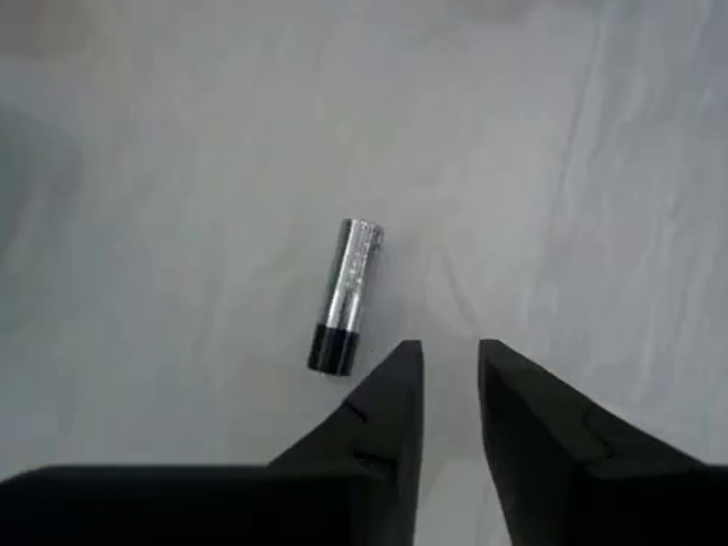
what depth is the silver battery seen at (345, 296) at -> approximately 15.1 cm
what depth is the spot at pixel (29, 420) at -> approximately 16.0 cm
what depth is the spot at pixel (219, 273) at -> approximately 16.4 cm
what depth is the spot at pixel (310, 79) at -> approximately 17.2 cm
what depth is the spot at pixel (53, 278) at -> approximately 16.6 cm
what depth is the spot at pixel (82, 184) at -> approximately 17.0 cm
